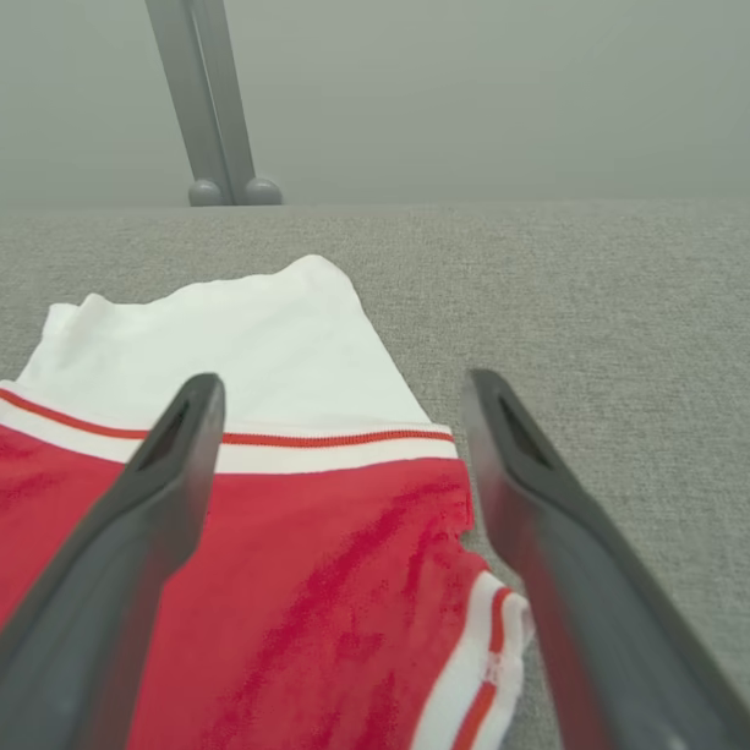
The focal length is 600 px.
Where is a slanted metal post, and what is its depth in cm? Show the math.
Location: (191, 51)
Edge pixels: (161, 63), (231, 46)
Span in pixels = sqrt((231 - 161)**2 + (63 - 46)**2) = 72 px
Physical span ~ 7.3 cm
Distance = focal length * physical span / span in pixels = 600 * 7.3 / 72 = 60.8 cm
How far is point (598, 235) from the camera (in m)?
0.294
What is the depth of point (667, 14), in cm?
49.3
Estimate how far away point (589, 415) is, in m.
0.199
